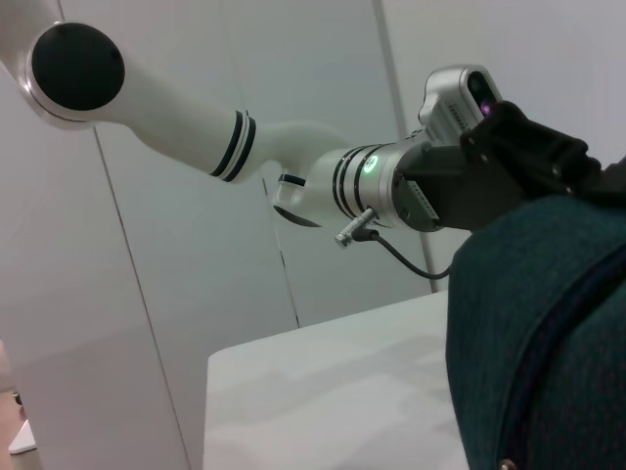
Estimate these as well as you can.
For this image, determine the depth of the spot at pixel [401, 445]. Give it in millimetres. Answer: 435
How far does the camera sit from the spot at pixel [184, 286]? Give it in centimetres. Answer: 146.7
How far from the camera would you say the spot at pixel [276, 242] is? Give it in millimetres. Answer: 1489
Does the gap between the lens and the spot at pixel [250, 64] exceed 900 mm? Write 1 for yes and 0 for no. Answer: 1
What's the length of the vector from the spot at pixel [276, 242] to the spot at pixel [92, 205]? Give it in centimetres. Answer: 44.4
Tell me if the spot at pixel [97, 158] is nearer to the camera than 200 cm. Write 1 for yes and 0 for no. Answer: 1
